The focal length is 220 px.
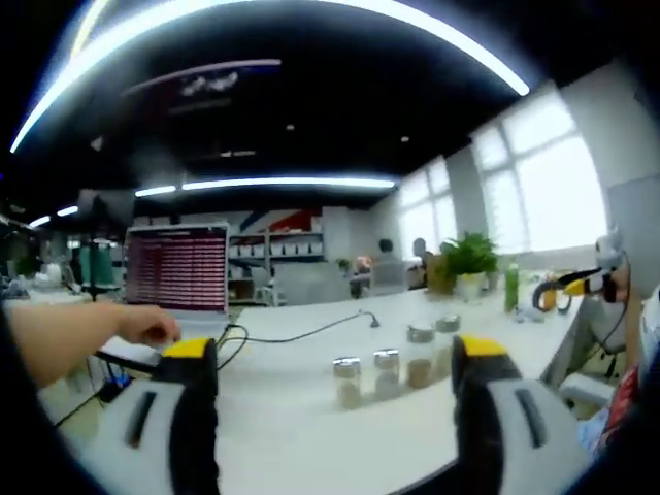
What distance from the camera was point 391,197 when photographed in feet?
16.540

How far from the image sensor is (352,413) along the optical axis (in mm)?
274

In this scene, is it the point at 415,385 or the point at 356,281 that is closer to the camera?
the point at 415,385

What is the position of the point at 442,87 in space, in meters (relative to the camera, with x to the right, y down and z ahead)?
(1.249, -1.846, 1.784)

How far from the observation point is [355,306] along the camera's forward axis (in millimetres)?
1181

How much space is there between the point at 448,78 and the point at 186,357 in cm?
279.8

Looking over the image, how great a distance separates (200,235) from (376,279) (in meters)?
2.247

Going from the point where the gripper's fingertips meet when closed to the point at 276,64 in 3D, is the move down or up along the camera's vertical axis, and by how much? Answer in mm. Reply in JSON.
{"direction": "up", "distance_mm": 583}

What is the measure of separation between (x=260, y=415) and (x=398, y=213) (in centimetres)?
487.6

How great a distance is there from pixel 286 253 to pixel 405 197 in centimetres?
317.2

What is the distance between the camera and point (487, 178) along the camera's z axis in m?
2.320

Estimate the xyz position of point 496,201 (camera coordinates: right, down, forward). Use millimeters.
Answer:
(2108, -568, 2216)

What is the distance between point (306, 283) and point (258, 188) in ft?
12.988

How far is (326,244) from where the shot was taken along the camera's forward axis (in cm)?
566.5

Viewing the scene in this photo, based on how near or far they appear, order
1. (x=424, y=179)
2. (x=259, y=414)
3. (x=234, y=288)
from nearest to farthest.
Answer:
1. (x=259, y=414)
2. (x=424, y=179)
3. (x=234, y=288)

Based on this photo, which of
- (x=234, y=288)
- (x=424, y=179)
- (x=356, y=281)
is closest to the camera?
(x=356, y=281)

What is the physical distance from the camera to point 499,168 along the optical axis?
208.4 cm

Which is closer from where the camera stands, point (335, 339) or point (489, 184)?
point (335, 339)

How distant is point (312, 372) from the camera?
0.431 meters

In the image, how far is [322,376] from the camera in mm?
411

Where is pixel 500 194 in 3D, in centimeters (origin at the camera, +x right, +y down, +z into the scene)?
(212.9, -65.3, 213.3)

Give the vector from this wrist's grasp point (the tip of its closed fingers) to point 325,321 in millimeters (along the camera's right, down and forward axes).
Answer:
(-45, 281, 770)

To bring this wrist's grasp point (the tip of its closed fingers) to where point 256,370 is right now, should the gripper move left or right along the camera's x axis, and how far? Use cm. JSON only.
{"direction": "left", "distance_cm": 18.9}

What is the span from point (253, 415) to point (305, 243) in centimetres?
531.0

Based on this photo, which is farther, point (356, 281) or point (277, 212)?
point (277, 212)

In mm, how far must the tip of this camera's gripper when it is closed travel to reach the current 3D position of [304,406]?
293

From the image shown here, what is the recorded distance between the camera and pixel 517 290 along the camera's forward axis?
0.601 meters
